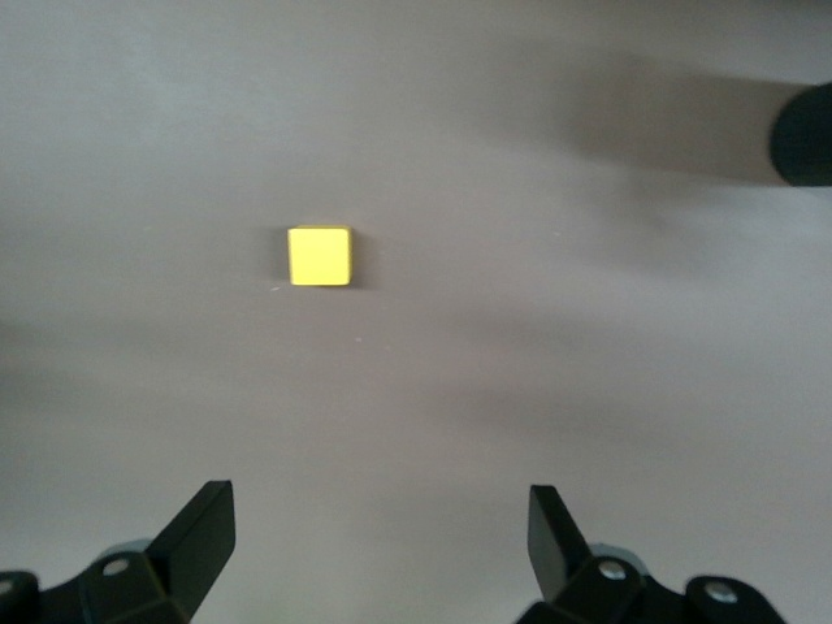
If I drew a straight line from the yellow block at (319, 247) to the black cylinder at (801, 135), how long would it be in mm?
About 441 millimeters
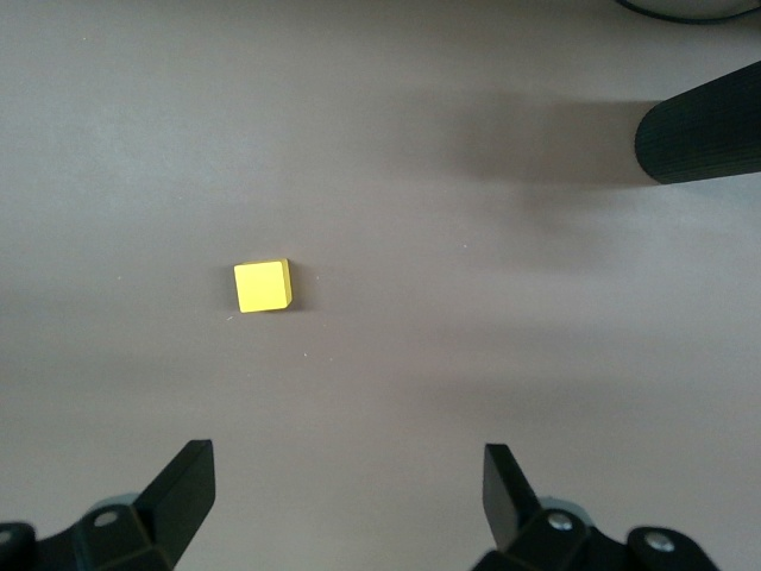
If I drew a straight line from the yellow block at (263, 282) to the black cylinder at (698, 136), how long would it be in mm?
About 436 millimeters
